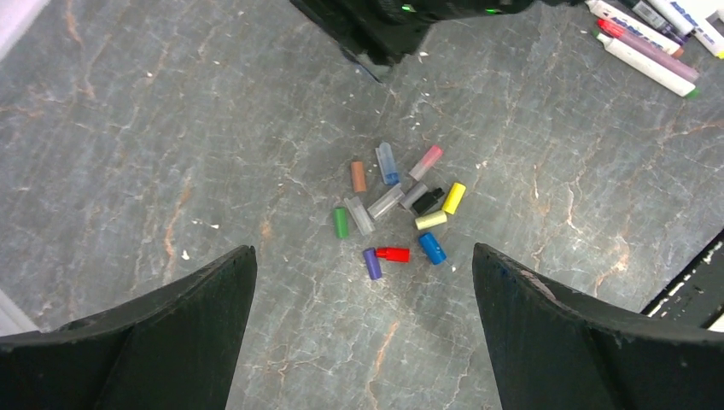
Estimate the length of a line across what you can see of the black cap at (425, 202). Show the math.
Real span ≈ 3.4 cm
Edge pixels: (416, 211), (441, 188)
Span in the image = √((441 - 416)² + (211 - 188)²) = 34 px
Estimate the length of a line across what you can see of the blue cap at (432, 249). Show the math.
Real span ≈ 3.3 cm
Edge pixels: (423, 234), (441, 262)
Span in the image = √((441 - 423)² + (262 - 234)²) = 33 px
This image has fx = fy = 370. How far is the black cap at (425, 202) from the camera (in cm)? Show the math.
Distance = focal length × real span / span in the image = 370 × 3.4 / 34 = 37.0 cm
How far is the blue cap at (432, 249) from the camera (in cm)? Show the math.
Distance = focal length × real span / span in the image = 370 × 3.3 / 33 = 37.0 cm
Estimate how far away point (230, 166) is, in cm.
39.8
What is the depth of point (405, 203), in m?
0.370
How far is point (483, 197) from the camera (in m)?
0.372
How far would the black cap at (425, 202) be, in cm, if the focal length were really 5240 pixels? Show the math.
Distance = focal length × real span / span in the image = 5240 × 3.4 / 34 = 524.0 cm
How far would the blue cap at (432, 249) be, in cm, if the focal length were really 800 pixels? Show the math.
Distance = focal length × real span / span in the image = 800 × 3.3 / 33 = 80.0 cm
